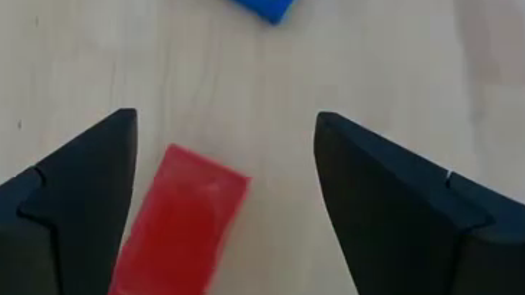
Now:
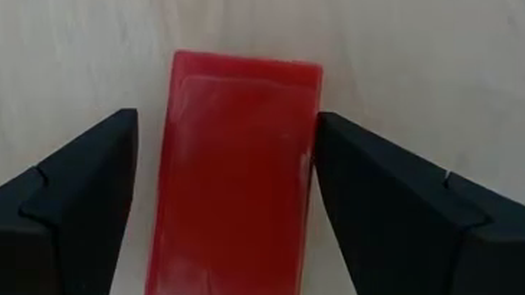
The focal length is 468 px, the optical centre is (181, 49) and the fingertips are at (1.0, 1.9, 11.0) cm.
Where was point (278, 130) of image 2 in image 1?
[215, 209]
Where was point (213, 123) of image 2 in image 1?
[178, 189]
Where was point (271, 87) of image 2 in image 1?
[219, 181]
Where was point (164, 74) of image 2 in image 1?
[157, 156]
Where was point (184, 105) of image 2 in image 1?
[166, 178]
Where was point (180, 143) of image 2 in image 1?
[155, 204]
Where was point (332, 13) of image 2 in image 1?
[262, 146]
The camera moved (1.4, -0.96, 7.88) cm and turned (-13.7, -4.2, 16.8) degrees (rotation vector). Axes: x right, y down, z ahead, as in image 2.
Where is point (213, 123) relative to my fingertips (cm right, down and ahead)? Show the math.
In image 1: (178, 189)
Lens distortion: small
Corrected for the turn = (178, 189) rotated by (13.7, 4.2, -16.8) degrees = (235, 65)
Disparity in y = 65 - 123 = -58 px
Pixels from centre = 65 - 49 = 16 px
Depth = (focal length × move down - pixels from centre × move ahead) / disparity = (468 × (-0.96) - 16 × 7.88) / (-58) = (-449.28 - 126.08) / (-58) = -575.36 / (-58) = 9.9 cm
Right of the camera = (x - centre x) × depth / focal length = (213 - 181) × 9.9 / 468 = 0.7 cm
Down from the camera = (y - centre y) × depth / focal length = (123 - 49) × 9.9 / 468 = 1.6 cm
Offset = (right, down, depth) - fingertips = (0.7, 1.6, 9.9) - (1.0, 1.9, 11.0) = (-0.3, -0.3, -1.1) cm
Between the fingers? yes
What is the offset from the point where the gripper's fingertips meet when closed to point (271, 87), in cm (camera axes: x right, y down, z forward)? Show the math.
In image 1: (219, 181)
Lens distortion: small
Corrected for the turn = (219, 181) rotated by (13.7, 4.2, -16.8) degrees = (271, 47)
Disparity in y = 47 - 87 = -40 px
Pixels from centre = 47 - 49 = -2 px
Depth = (focal length × move down - pixels from centre × move ahead) / disparity = (468 × (-0.96) - (-2) × 7.88) / (-40) = (-449.28 - (-15.76)) / (-40) = -433.52 / (-40) = 10.8 cm
Right of the camera = (x - centre x) × depth / focal length = (271 - 181) × 10.8 / 468 = 2.1 cm
Down from the camera = (y - centre y) × depth / focal length = (87 - 49) × 10.8 / 468 = 0.9 cm
Offset = (right, down, depth) - fingertips = (2.1, 0.9, 10.8) - (1.0, 1.9, 11.0) = (1.1, -1.0, -0.2) cm
Between the fingers? maybe
